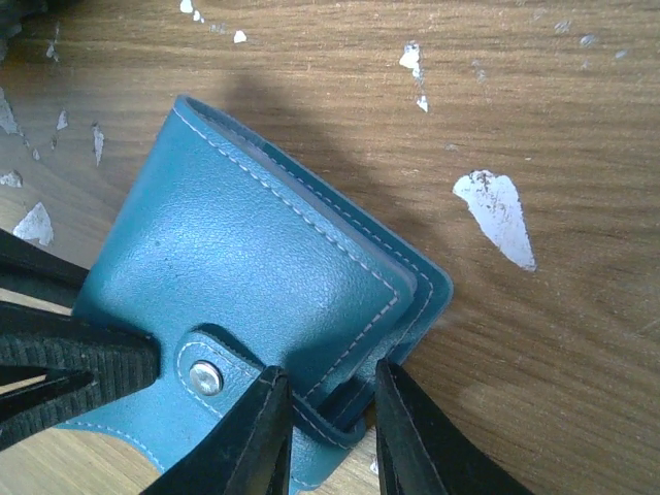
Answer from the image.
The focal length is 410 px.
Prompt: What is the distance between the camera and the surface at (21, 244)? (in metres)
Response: 0.112 metres

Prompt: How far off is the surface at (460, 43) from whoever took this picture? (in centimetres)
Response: 8.1 centimetres

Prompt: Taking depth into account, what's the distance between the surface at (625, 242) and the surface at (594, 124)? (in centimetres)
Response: 2.2 centimetres

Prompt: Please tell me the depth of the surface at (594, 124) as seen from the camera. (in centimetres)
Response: 7.1 centimetres

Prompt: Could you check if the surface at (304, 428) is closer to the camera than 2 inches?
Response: nope

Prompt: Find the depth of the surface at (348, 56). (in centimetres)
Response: 9.3 centimetres

